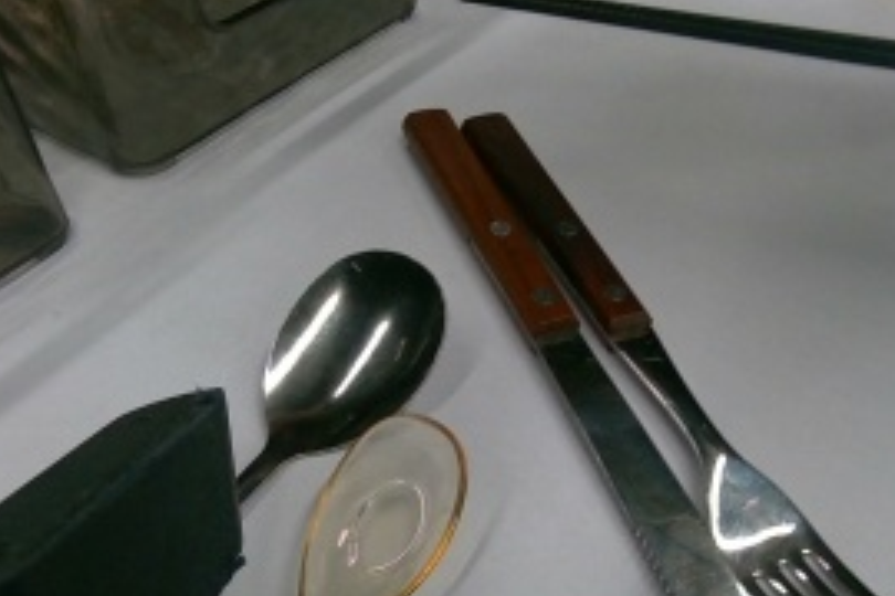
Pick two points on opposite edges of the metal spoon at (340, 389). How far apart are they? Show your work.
Physical span ≈ 3.2 cm
Edges: (280, 329), (374, 423)
Span in the image = √((374 − 280)² + (423 − 329)²) = 133 px
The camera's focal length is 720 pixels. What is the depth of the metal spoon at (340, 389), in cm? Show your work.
Distance from the camera = focal length × physical span / span in the image = 720 × 3.2 / 133 = 17.3 cm
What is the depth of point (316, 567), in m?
0.140
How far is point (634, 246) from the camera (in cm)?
21.6
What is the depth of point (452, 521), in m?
0.146
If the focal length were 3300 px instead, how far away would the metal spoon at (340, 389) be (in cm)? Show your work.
Distance from the camera = focal length × physical span / span in the image = 3300 × 3.2 / 133 = 79.4 cm
